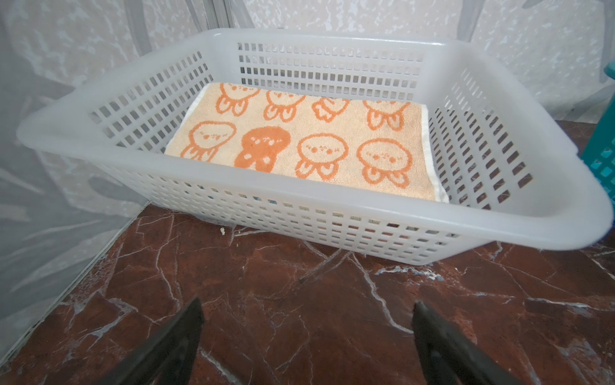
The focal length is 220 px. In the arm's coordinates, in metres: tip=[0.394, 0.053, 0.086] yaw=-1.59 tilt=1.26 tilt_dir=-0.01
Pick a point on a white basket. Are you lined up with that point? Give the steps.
White basket: at (500, 146)
Spot straight below the gripper: (308, 356)
Offset right in the image ≈ 0.137 m
Offset up in the image ≈ 0.095 m
Image right, in the arm's axes = (cos(yaw), sin(yaw)) = (cos(-1.59), sin(-1.59)) = (-0.019, -1.000)
Image up, in the arm's axes = (-sin(yaw), cos(yaw)) = (1.000, -0.019)
Move = offset right × image right + offset up × image up = 0.137 × (-0.019, -1.000) + 0.095 × (1.000, -0.019) = (0.092, -0.139) m
Target = tip + move = (0.394, 0.053) + (0.092, -0.139) = (0.486, -0.086) m
Length of the move = √(0.092² + (-0.139)²) = 0.167 m
Lined up (within 0.02 m)? 0.167 ≥ 0.02, so no
